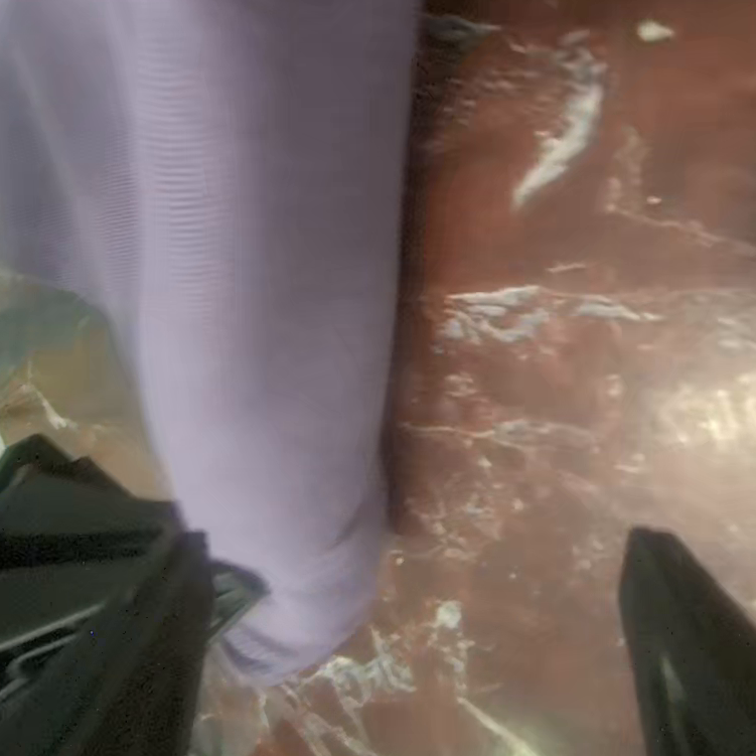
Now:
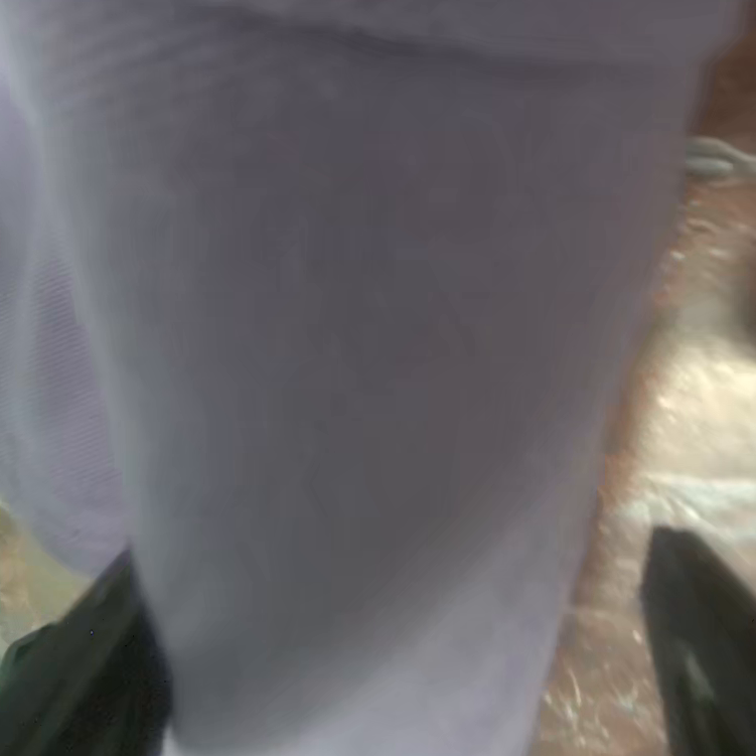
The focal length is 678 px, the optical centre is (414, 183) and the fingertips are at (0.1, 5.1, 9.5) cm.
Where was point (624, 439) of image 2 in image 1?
[439, 266]
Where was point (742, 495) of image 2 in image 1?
[510, 301]
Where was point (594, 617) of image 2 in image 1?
[441, 432]
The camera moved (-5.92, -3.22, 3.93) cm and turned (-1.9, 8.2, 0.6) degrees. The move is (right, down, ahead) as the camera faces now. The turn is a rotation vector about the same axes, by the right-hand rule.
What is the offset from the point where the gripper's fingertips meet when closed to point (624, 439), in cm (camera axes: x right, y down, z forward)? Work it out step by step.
Same point in image 1: (439, 266)
Lens distortion: small
Without the rotation = (439, 266) rotated by (1.9, -8.2, -0.6) degrees = (343, 244)
Shift in x = 343 - 624 = -281 px
Pixels from centre = 343 - 414 = -71 px
Depth = (focal length * move right - pixels from centre * move ahead) / shift = (678 * (-5.92) - (-71) * 3.93) / (-281) = (-4013.76 - (-279.03)) / (-281) = -3734.73 / (-281) = 13.3 cm
Right of the camera ≈ 4.1 cm
Down from the camera ≈ 4.7 cm
From the fingertips = (right, down, depth) - fingertips = (4.1, 4.7, 13.3) - (0.1, 5.1, 9.5) = (4.0, -0.4, 3.8) cm
Would closing now pinch that exact spot? no
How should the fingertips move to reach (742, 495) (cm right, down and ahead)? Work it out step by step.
Same point in image 1: (510, 301)
Lens distortion: small
Without the rotation = (510, 301) rotated by (1.9, -8.2, -0.6) degrees = (413, 276)
Shift in x = 413 - 742 = -329 px
Pixels from centre = 413 - 414 = -1 px
Depth = (focal length * move right - pixels from centre * move ahead) / shift = (678 * (-5.92) - (-1) * 3.93) / (-329) = (-4013.76 - (-3.93)) / (-329) = -4009.83 / (-329) = 12.2 cm
Right of the camera ≈ 5.9 cm
Down from the camera ≈ 5.3 cm
From the fingertips = (right, down, depth) - fingertips = (5.9, 5.3, 12.2) - (0.1, 5.1, 9.5) = (5.8, 0.2, 2.7) cm
Would closing now pinch that exact spot? no
